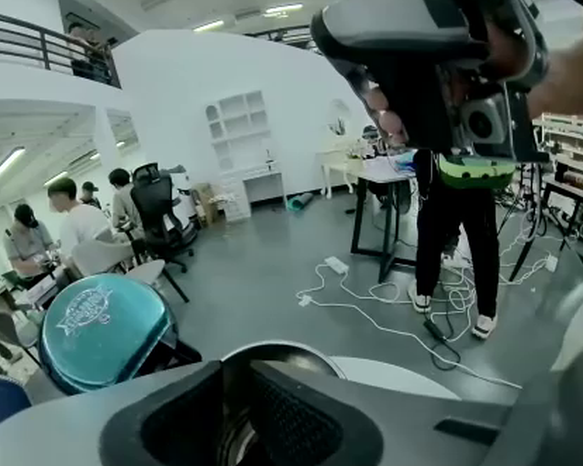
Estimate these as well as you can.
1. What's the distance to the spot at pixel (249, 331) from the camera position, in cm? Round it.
The spot at pixel (249, 331) sits about 133 cm away.
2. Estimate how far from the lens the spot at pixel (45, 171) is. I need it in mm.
Maybe 3703 mm.
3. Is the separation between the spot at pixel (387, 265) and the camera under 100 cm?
Nope
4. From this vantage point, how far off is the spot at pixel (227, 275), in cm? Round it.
Approximately 204 cm.
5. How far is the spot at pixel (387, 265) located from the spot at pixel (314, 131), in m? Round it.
Around 2.87 m.
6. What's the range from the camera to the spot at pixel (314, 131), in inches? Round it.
It's about 145 in away.
